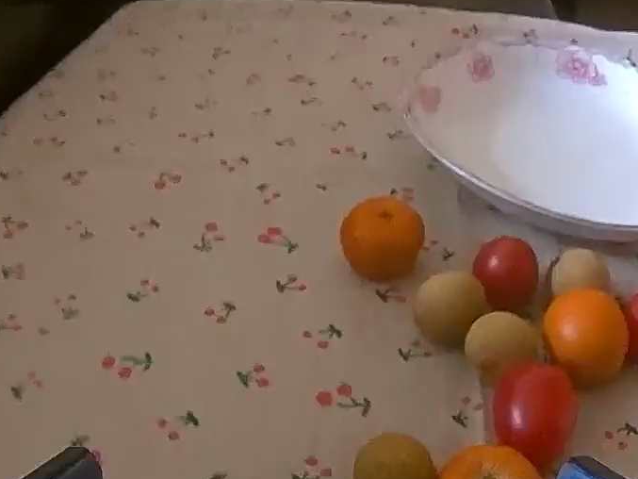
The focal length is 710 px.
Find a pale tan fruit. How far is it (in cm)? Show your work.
Pixel: (501, 339)
Edges: (467, 358), (534, 324)
Apparent size = sqrt((534 - 467)^2 + (358 - 324)^2) = 75 px
True size ≈ 2.7 cm
Distance = focal length * true size / apparent size = 710 * 2.7 / 75 = 25.6 cm
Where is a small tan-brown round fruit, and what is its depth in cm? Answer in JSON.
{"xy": [391, 471], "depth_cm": 20.9}
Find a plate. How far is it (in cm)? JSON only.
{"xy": [574, 140], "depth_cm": 37.0}
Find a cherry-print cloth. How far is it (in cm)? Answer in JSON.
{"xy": [129, 276], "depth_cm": 28.6}
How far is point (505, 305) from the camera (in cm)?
27.6
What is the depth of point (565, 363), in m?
0.245
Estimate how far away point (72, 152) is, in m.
0.346
